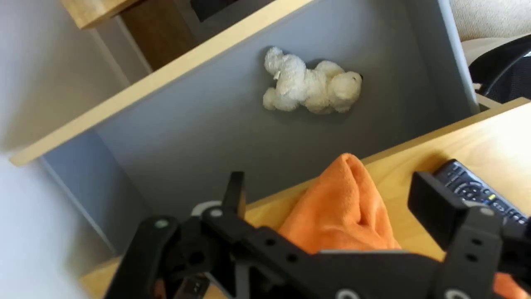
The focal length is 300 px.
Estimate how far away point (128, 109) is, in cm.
71.5
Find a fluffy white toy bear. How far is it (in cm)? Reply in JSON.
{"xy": [323, 88], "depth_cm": 56.2}
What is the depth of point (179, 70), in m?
0.472
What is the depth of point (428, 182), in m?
0.143
